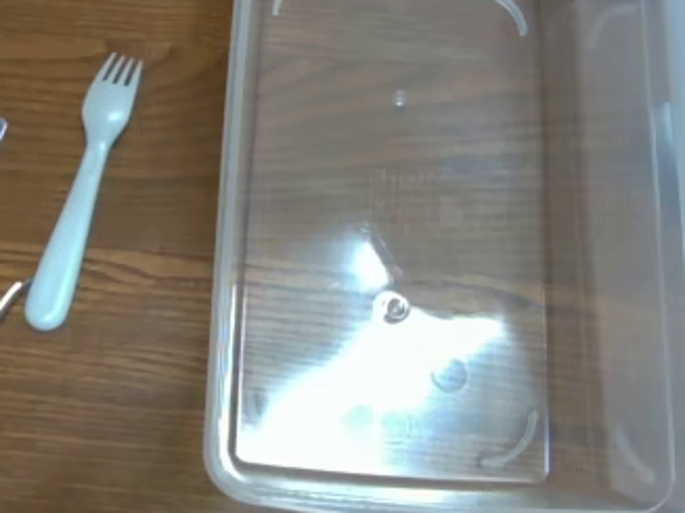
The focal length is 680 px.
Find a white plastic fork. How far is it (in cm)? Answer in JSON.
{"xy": [105, 112], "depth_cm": 36.6}
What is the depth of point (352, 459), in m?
0.337
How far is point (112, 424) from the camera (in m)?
0.335
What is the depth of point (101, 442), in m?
0.334
